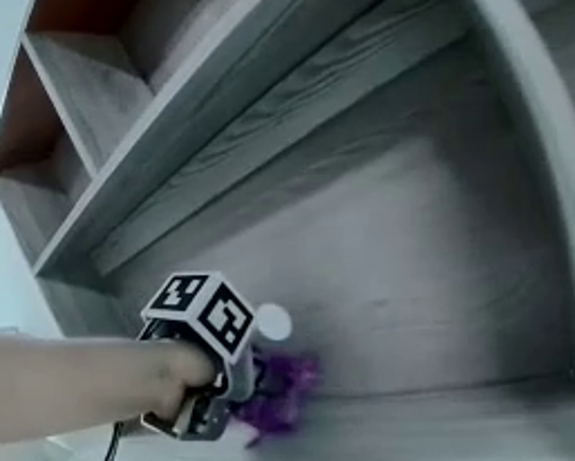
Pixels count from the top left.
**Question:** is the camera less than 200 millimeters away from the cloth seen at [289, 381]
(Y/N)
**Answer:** N

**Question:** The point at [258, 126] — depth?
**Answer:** Close to 323 millimeters.

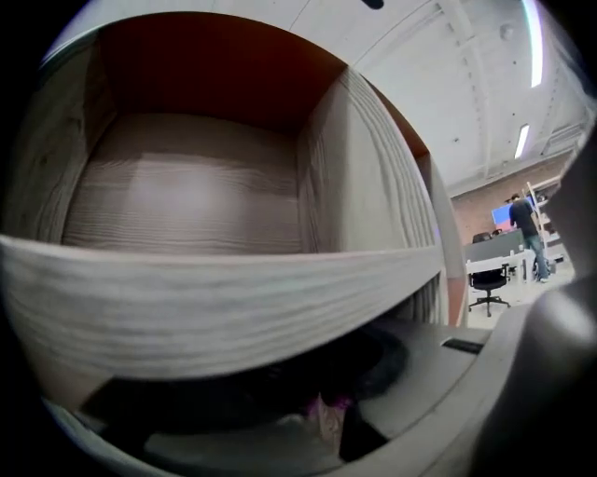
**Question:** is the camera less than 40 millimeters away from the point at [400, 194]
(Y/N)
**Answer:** N

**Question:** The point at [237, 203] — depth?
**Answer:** Close to 136 millimeters.

